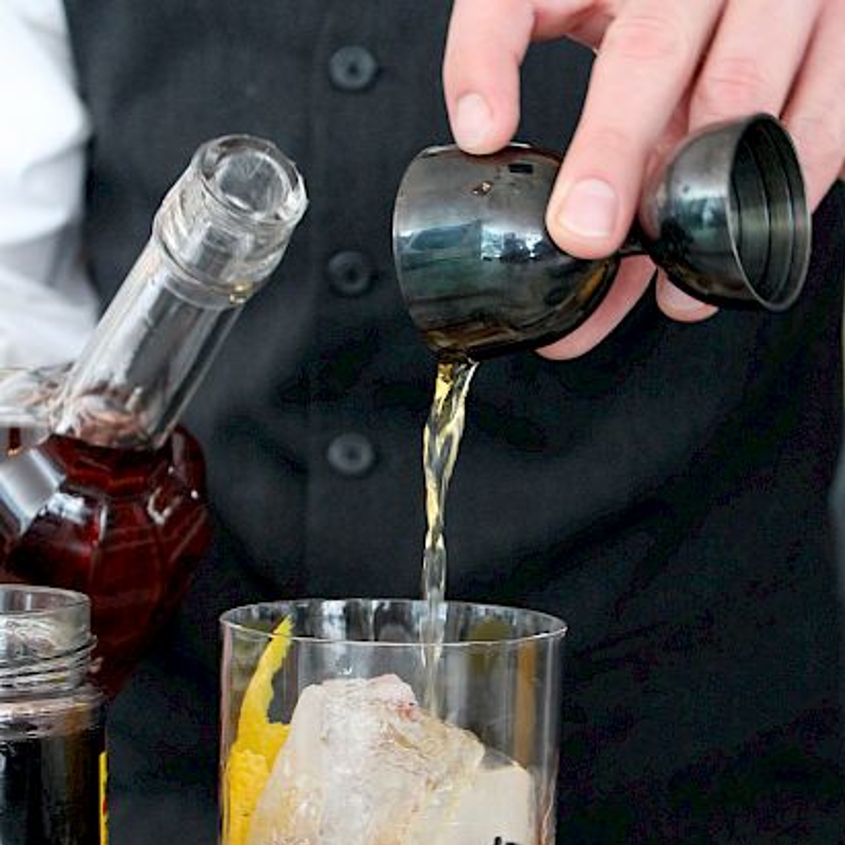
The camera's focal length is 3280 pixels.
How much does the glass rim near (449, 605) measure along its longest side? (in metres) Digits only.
0.086
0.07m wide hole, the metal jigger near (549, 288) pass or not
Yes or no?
yes
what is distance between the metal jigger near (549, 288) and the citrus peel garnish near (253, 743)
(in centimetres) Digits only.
13.4
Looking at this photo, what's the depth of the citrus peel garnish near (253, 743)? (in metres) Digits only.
0.796
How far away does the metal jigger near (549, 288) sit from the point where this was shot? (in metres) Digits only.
0.817
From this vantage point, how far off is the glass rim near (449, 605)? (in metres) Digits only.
0.833
